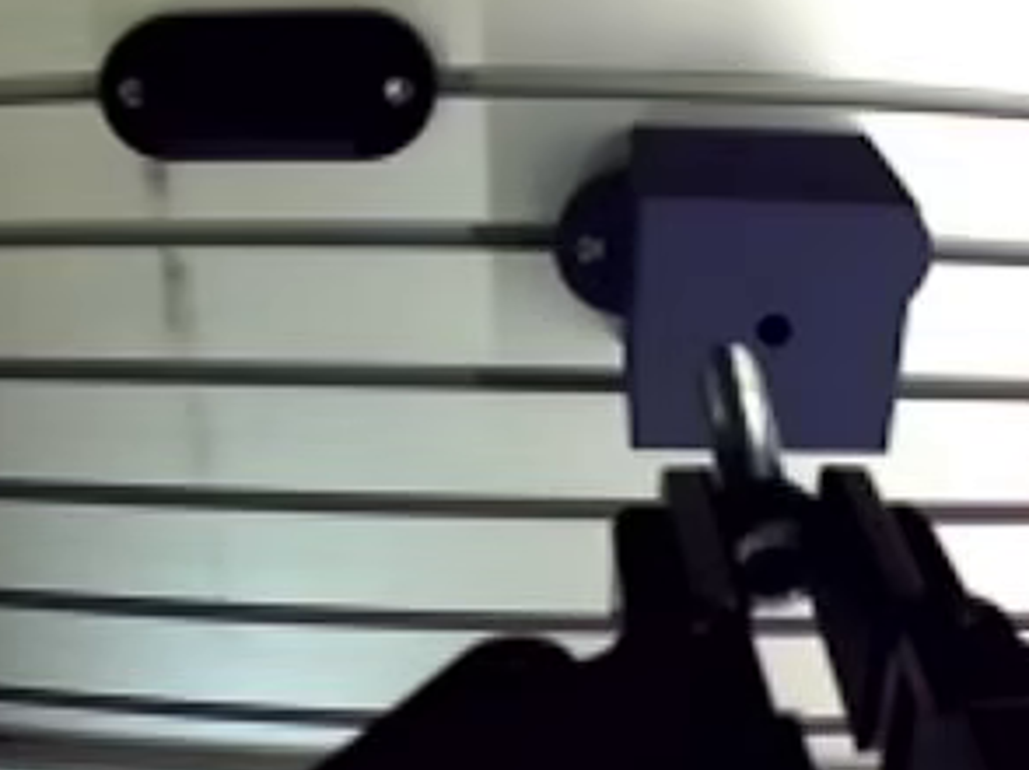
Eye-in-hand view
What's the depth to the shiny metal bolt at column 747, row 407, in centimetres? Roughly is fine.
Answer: 19 cm
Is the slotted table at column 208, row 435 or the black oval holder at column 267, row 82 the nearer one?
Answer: the black oval holder
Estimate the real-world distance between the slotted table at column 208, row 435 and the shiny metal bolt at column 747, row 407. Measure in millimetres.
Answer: 300 mm
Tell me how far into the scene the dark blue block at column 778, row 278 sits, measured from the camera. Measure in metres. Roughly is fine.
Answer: 0.35 m
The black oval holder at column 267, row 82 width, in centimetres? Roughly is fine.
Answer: 4 cm
